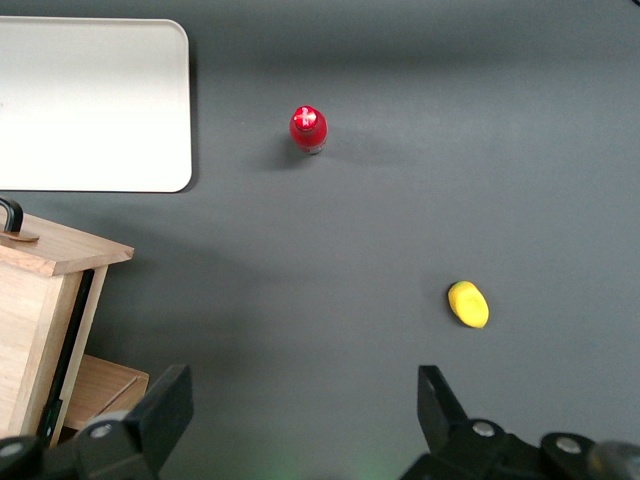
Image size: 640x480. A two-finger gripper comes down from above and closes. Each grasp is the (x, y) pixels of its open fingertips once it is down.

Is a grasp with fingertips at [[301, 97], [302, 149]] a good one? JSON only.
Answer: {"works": true}

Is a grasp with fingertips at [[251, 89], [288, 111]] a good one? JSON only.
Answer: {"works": false, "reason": "misses"}

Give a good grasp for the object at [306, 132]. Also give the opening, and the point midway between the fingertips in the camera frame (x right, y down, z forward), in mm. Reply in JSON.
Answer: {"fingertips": [[285, 129], [331, 122]], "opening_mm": 58, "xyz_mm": [-20, -144, 482]}

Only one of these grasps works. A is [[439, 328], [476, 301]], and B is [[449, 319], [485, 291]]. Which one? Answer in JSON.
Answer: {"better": "B", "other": "finger_hits_object"}

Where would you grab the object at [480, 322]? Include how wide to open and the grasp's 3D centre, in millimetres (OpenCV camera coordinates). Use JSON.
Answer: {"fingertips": [[448, 315], [484, 292]], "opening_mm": 70, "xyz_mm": [241, 108, 653]}

